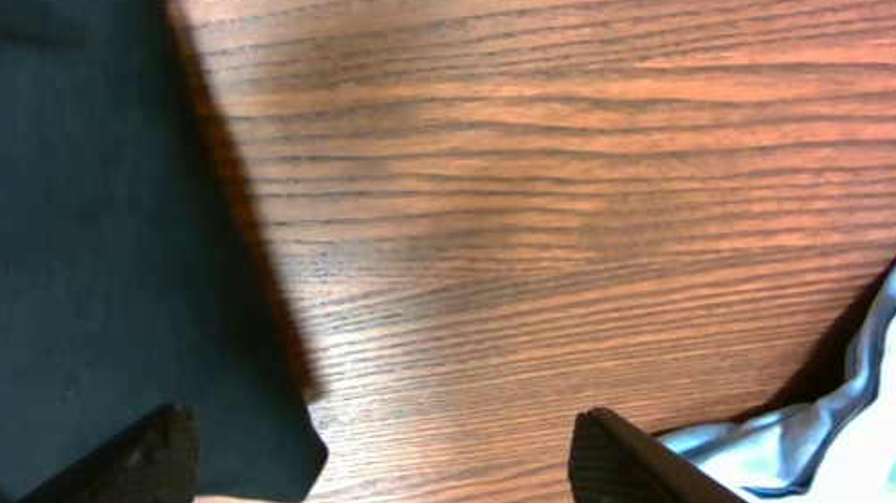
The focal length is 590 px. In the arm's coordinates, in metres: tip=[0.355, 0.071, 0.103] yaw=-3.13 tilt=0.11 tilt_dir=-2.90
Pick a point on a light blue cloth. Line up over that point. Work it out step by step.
Light blue cloth: at (846, 462)
Going straight down, the gripper lands at: (349, 199)
Gap right in the image ~ 0.179 m
Gap up in the image ~ -0.095 m
Image right, in the arm's axes = (cos(yaw), sin(yaw)) = (cos(-3.13), sin(-3.13)) = (-1.000, -0.012)
Image up, in the arm's axes = (-sin(yaw), cos(yaw)) = (0.012, -1.000)
Move = gap right * image right + gap up * image up = 0.179 * (-1.000, -0.012) + (-0.095) * (0.012, -1.000) = (-0.180, 0.093) m
Target = tip + move = (0.355, 0.071) + (-0.180, 0.093) = (0.175, 0.164) m
Distance to move = sqrt((-0.180)**2 + 0.093**2) = 0.203 m
Lined up before the move (within 0.02 m)? 0.203 >= 0.02, so no
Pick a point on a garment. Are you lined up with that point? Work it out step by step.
Garment: at (36, 296)
Going straight down, the gripper lands at: (349, 199)
Gap right in the image ~ -0.101 m
Gap up in the image ~ -0.026 m
Image right, in the arm's axes = (cos(yaw), sin(yaw)) = (cos(-3.13), sin(-3.13)) = (-1.000, -0.012)
Image up, in the arm's axes = (-sin(yaw), cos(yaw)) = (0.012, -1.000)
Move = gap right * image right + gap up * image up = -0.101 * (-1.000, -0.012) + (-0.026) * (0.012, -1.000) = (0.101, 0.027) m
Target = tip + move = (0.355, 0.071) + (0.101, 0.027) = (0.456, 0.098) m
Distance to move = sqrt(0.101**2 + 0.027**2) = 0.105 m
Lined up (within 0.02 m)? 0.105 >= 0.02, so no
